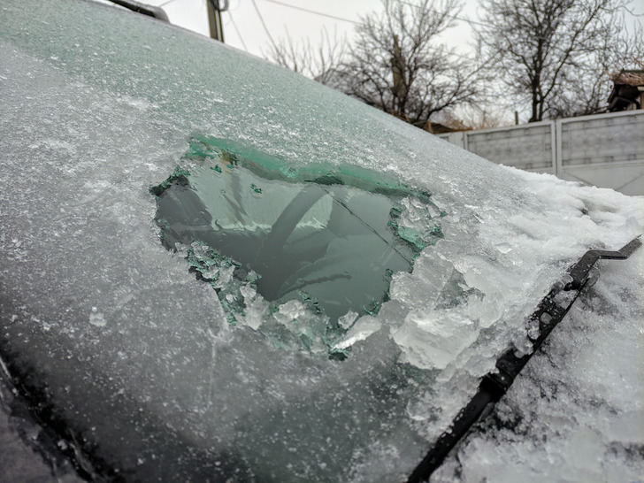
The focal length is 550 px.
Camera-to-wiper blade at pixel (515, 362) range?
0.668 m
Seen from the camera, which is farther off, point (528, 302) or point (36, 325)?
point (528, 302)
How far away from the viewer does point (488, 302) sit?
0.742 m
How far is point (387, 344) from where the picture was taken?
0.672 m
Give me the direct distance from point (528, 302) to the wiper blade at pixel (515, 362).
0.117 m
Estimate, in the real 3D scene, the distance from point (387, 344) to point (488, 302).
0.167 m
